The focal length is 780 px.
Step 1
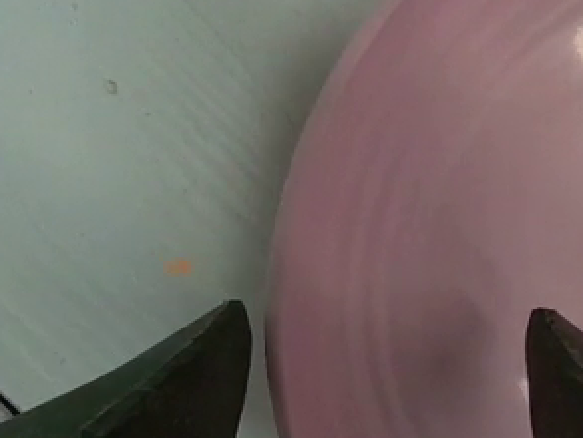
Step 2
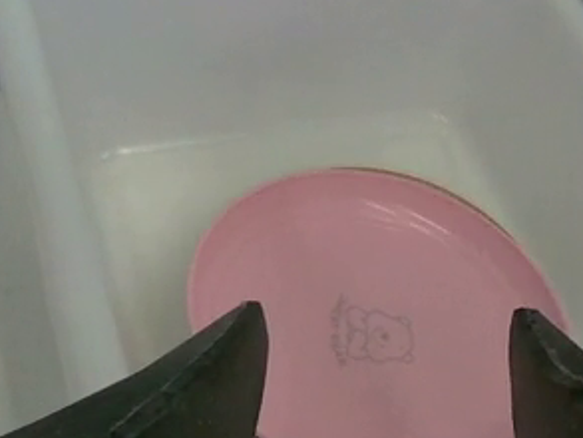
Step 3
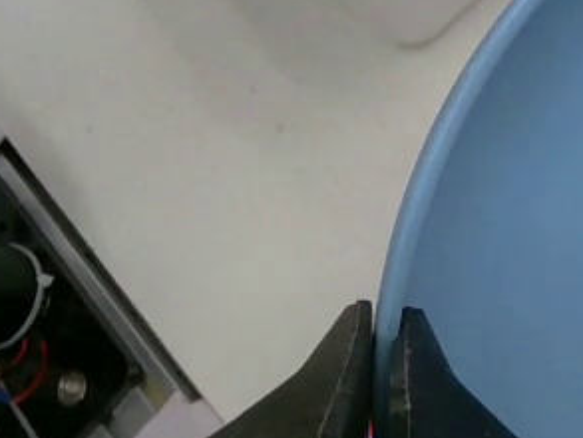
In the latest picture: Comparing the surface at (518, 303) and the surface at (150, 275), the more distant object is the surface at (150, 275).
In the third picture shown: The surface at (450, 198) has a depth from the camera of 14.5 centimeters.
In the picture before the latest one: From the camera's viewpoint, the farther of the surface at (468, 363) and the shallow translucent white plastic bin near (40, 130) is the surface at (468, 363).
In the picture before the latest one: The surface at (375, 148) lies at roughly 50.6 centimeters from the camera.
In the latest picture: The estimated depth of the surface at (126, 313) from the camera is 47.8 centimeters.
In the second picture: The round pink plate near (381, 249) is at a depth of 43.5 centimeters.
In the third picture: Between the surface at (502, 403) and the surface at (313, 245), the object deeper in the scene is the surface at (313, 245).
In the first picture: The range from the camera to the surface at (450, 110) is 15.6 centimeters.
